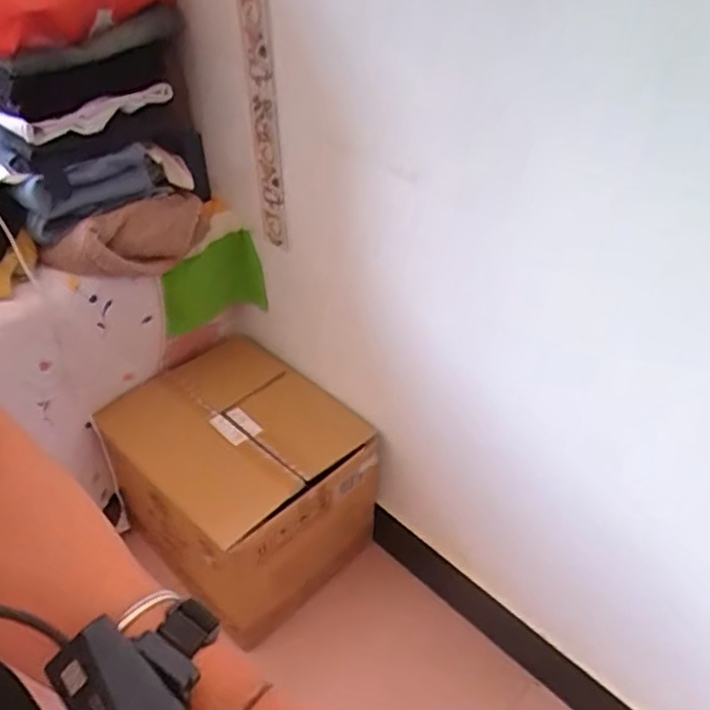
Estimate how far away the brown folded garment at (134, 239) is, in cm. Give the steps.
Edge pixels: (40, 263), (204, 208)
True size ≈ 28.5 cm
Size in pixels = √((204 − 40)² + (263 − 208)²) = 173 px
Focal length ≈ 640 px
Depth = focal length × true size / size in pixels = 640 × 28.5 / 173 = 105.4 cm
